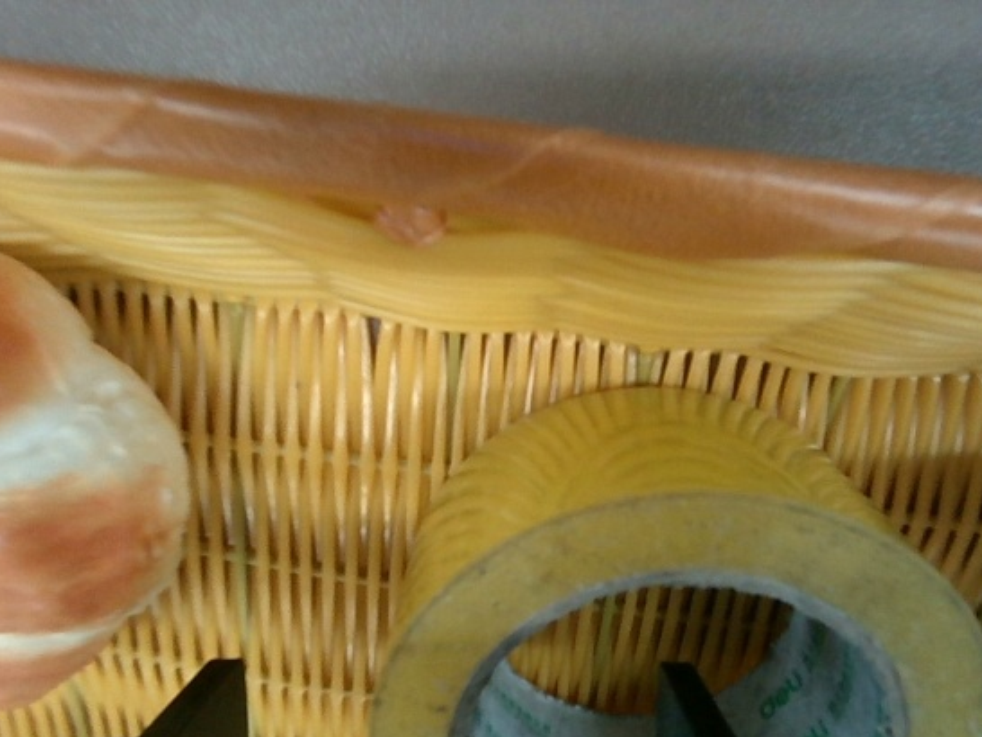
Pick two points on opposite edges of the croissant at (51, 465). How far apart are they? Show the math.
True size ≈ 8.1 cm
Opposite edges: (51, 286), (51, 689)
Apparent size = 689 - 286 = 403 px
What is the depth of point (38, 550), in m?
0.12
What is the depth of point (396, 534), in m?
0.17
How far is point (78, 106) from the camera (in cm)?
7.7
